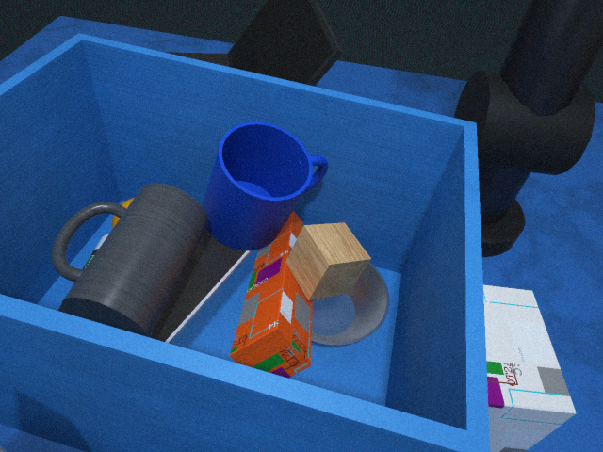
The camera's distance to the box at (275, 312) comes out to 33 centimetres.
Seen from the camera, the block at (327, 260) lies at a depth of 34 centimetres.
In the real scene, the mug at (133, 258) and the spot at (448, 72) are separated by 244 centimetres, point to point.
